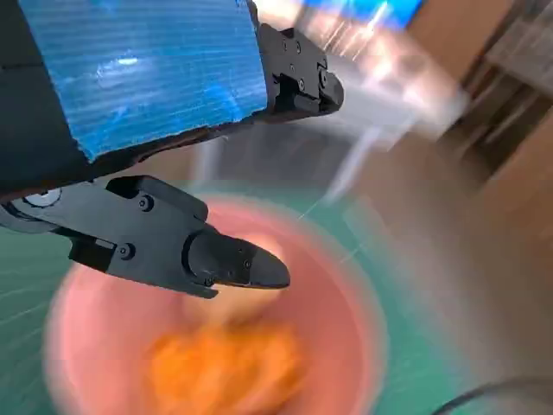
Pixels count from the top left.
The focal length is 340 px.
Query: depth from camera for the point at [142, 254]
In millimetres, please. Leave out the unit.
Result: 83
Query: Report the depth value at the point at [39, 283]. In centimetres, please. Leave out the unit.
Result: 28.4
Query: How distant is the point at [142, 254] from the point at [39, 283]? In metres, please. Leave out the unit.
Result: 0.266
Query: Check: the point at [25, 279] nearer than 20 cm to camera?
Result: No
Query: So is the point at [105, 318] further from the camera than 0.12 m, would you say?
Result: Yes
